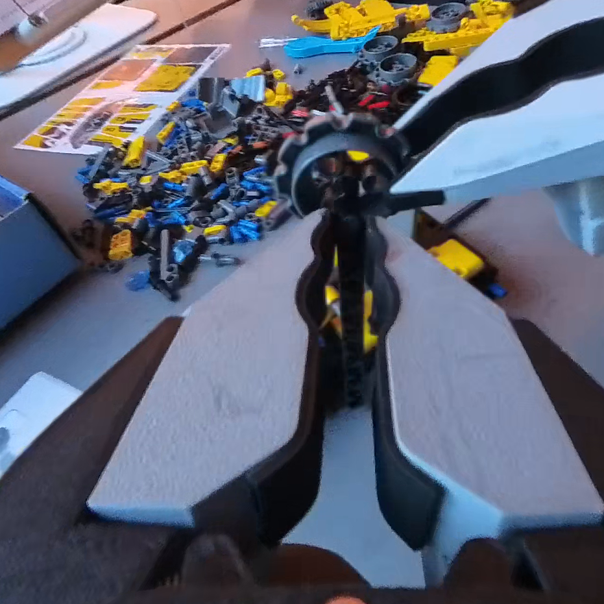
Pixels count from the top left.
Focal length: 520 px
the spot at pixel [427, 569] depth (from camera) ... 7.4 inches.
the spot at pixel [365, 429] z-depth ... 9.2 inches.
depth reading for the spot at pixel [24, 104] ... 21.9 inches.
the spot at pixel [143, 369] camera range ... 3.5 inches.
the spot at pixel [505, 184] depth (from camera) ... 5.0 inches.
spatial distance the spot at pixel [98, 91] to the spot at pixel [24, 104] ... 3.3 inches.
the spot at pixel [257, 455] distance from viewpoint ... 2.9 inches.
